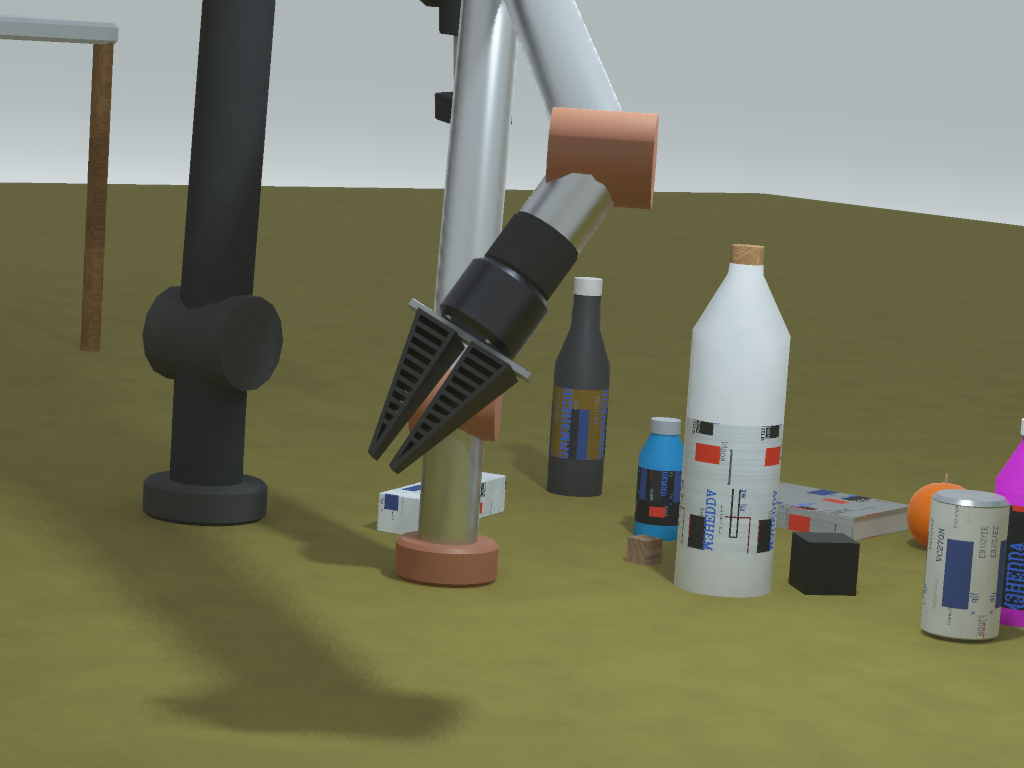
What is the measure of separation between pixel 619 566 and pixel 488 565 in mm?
178

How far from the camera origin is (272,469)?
2.934 meters

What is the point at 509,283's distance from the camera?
1921 millimetres

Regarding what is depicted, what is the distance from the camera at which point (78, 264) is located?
16.556ft

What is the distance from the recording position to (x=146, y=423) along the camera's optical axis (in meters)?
3.198

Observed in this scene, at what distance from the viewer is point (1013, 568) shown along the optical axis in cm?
236.7

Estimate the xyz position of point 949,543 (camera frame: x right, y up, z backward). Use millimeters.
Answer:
(368, -134, -2282)

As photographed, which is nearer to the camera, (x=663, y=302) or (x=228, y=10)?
(x=228, y=10)

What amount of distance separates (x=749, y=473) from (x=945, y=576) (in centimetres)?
21.2

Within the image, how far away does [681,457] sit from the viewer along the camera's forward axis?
104.82 inches

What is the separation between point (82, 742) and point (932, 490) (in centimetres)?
113.7

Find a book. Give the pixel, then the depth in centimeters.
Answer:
(837,512), 274.8 centimeters

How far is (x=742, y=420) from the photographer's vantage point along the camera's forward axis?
94.35 inches

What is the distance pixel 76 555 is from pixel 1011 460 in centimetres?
83.2

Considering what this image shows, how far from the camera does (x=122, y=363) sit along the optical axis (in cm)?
371.2

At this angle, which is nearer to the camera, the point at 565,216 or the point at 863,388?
the point at 565,216

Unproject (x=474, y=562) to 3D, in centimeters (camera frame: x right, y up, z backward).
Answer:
(-3.3, -15.7, -238.1)

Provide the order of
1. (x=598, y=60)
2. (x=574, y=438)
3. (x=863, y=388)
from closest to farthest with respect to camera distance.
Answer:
(x=598, y=60)
(x=574, y=438)
(x=863, y=388)
